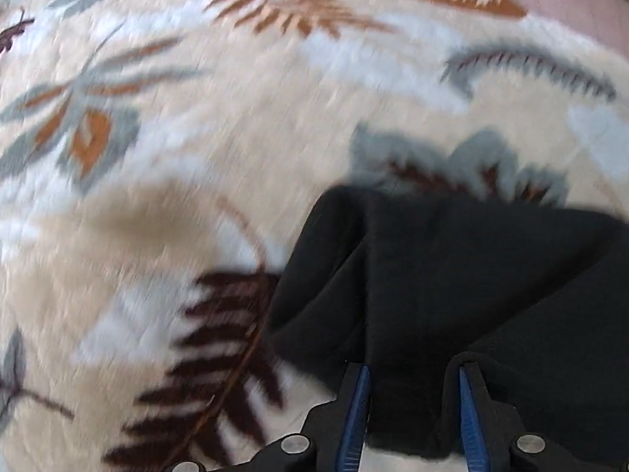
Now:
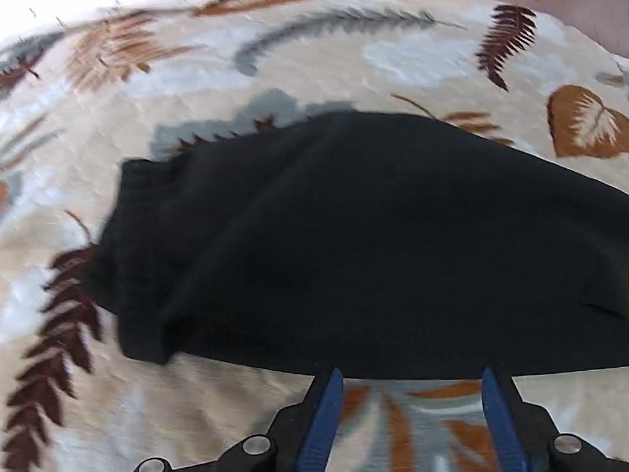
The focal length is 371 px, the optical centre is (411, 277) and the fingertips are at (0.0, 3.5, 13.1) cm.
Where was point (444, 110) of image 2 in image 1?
out of view
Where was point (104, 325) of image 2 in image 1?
[287, 391]
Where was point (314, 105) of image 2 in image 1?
[532, 167]
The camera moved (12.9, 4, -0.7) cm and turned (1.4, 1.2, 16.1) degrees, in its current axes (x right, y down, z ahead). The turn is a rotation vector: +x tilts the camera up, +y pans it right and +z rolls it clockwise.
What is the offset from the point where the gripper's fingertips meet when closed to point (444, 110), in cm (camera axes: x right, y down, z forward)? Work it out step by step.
Same point in image 1: out of view, so can't triangulate
Depth ≈ 27.8 cm
Right of the camera ≈ 2.7 cm
Down from the camera ≈ -13.5 cm
Offset = (right, down, depth) - fingertips = (2.7, -13.5, 27.8) - (0.0, 3.5, 13.1) = (2.7, -17.0, 14.7) cm
Would closing now pinch that exact spot? no
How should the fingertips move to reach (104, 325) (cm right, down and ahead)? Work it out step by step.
Same point in image 1: (287, 391)
Lens distortion: too large to triangulate
Depth ≈ 15.0 cm
Right of the camera ≈ -16.7 cm
Down from the camera ≈ 2.6 cm
Offset = (right, down, depth) - fingertips = (-16.7, 2.6, 15.0) - (0.0, 3.5, 13.1) = (-16.7, -0.9, 1.9) cm
Would closing now pinch that exact spot? no
